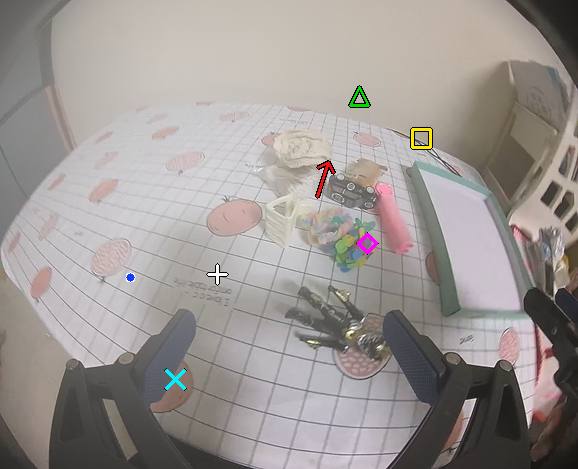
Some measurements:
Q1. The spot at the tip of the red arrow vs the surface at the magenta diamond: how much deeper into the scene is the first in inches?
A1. About 2.5 inches.

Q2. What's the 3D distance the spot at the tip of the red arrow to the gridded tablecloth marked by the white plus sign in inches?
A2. Somewhere around 7.9 inches.

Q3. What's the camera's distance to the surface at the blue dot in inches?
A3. Roughly 8.3 inches.

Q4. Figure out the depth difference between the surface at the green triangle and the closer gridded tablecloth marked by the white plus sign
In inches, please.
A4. Something like 10.6 inches.

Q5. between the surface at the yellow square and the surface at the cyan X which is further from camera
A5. The surface at the yellow square is the farther one.

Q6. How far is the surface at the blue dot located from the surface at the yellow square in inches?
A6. That's roughly 30.1 inches.

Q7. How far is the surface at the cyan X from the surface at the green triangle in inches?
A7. Just about 27.9 inches.

